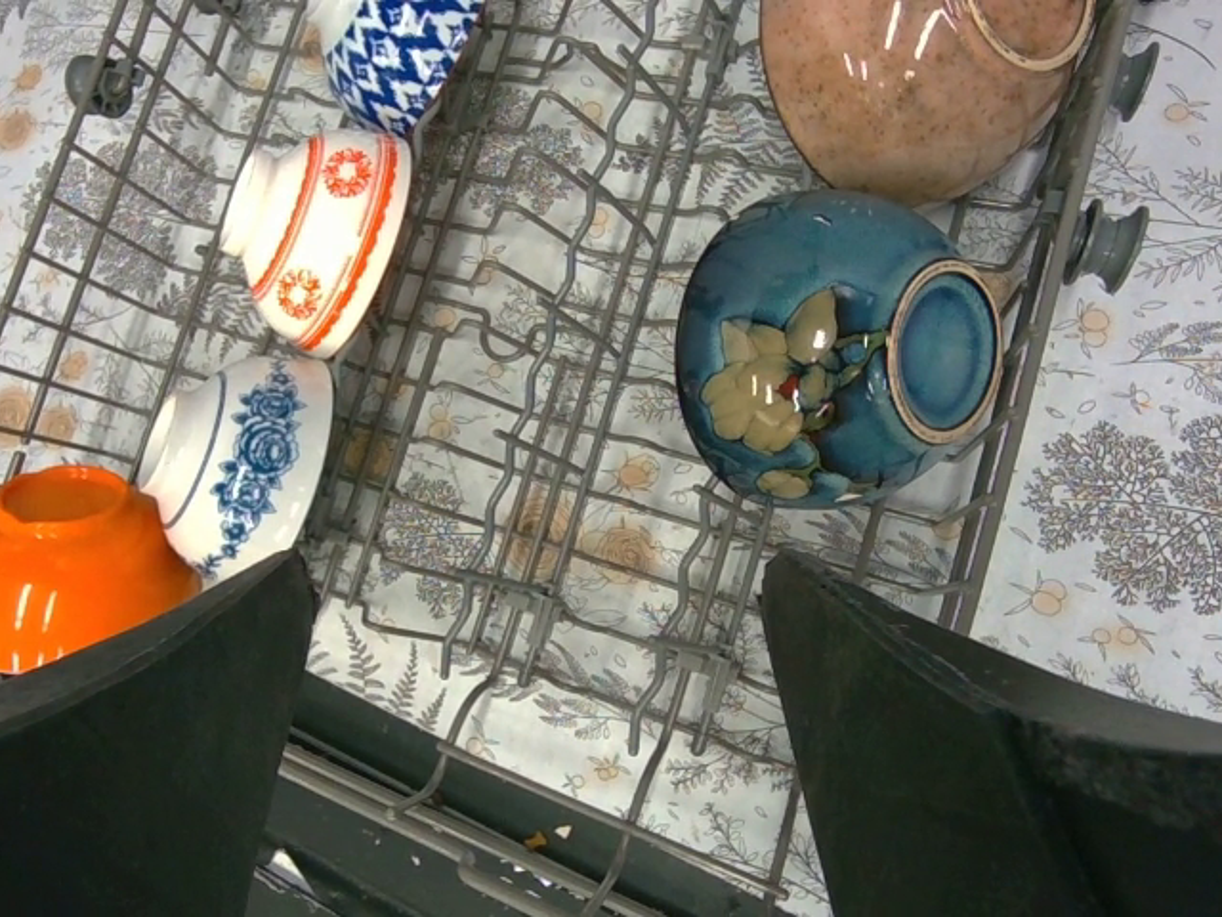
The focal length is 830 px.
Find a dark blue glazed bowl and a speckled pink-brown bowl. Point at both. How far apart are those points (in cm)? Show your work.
Dark blue glazed bowl: pixel (837, 323), depth ~ 26.2 cm
Speckled pink-brown bowl: pixel (915, 85), depth ~ 28.5 cm
Gap across the image ~ 9.5 cm
Depth gap = 28.5 - 26.2 = 2.3 cm
Straight-line distance = sqrt(gap across the image**2 + depth gap**2) = sqrt(9.5**2 + 2.3**2) = 9.8 cm
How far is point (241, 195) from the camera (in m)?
0.374
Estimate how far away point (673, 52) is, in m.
0.422
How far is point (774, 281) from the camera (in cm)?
27.2
